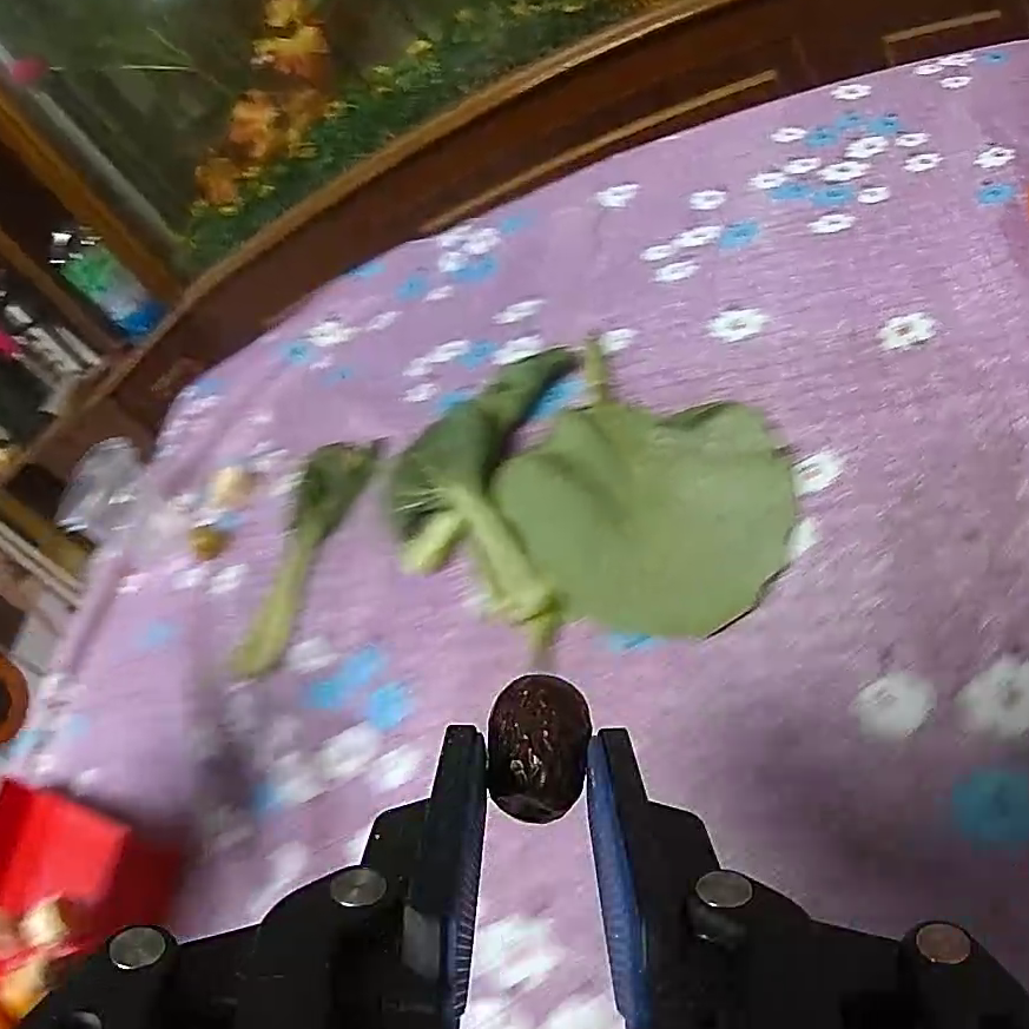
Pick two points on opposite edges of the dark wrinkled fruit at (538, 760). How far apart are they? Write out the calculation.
True size ≈ 2.5 cm
Edge pixels: (537, 823), (541, 674)
Apparent size = √((541 - 537)² + (823 - 674)²) = 149 px
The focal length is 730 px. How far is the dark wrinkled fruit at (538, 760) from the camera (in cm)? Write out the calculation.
Depth = focal length · true size / apparent size = 730 · 2.5 / 149 = 12.2 cm
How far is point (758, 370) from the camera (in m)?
0.287
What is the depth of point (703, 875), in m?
0.077
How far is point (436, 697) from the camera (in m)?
0.274
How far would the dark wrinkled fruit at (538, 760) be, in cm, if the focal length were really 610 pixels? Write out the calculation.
Depth = focal length · true size / apparent size = 610 · 2.5 / 149 = 10.2 cm
